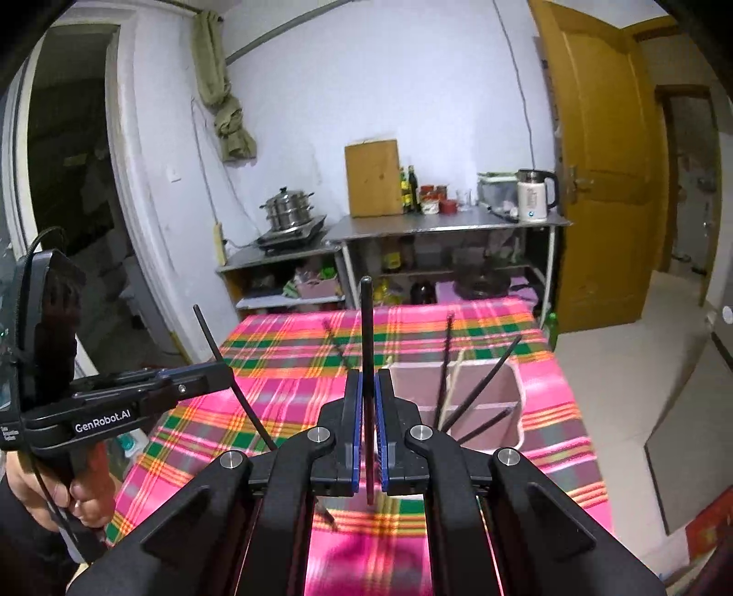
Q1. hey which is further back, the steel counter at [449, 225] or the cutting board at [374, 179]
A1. cutting board

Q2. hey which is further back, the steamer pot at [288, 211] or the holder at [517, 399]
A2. steamer pot

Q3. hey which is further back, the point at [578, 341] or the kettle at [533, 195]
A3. point at [578, 341]

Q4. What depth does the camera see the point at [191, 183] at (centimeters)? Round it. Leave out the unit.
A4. 118

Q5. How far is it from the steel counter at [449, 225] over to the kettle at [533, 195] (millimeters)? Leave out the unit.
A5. 426

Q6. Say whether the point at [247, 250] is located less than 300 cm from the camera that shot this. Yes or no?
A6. Yes.

